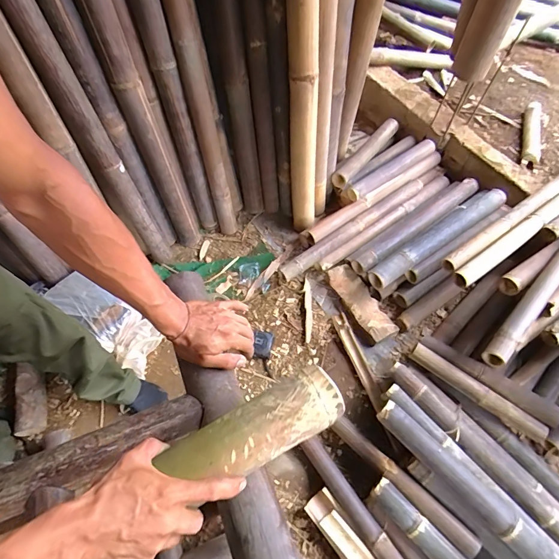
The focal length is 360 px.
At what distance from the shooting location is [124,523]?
324 millimetres

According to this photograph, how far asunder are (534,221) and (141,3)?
1.25 meters

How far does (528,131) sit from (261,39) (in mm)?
1135

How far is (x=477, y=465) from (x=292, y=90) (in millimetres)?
1103

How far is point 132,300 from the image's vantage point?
43.9 centimetres

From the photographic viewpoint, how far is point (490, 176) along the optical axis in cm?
133.2

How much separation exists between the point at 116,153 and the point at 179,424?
822 mm

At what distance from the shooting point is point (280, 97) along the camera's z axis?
104.7 centimetres

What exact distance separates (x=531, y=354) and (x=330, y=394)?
93.2cm

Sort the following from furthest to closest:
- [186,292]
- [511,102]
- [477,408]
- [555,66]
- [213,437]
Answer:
[555,66]
[511,102]
[477,408]
[186,292]
[213,437]

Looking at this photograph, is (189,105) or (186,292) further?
(189,105)

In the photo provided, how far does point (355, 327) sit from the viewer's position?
1198mm

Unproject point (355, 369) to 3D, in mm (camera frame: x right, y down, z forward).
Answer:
(240, 284, 1133)

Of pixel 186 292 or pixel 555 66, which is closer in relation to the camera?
pixel 186 292

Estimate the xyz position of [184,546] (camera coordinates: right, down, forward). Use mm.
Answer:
(-238, 666, 901)

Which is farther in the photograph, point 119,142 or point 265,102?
point 265,102

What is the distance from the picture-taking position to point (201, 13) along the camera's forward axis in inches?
37.48

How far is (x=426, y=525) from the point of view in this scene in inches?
33.96

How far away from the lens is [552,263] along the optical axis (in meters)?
1.01

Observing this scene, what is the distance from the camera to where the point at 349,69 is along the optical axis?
110.2cm

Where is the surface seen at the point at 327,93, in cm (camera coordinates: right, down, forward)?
(14.3, -55.9, 108.4)

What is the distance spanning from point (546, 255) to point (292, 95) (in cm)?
86.9

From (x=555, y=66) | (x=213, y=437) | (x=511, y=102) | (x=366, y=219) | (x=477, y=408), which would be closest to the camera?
(x=213, y=437)
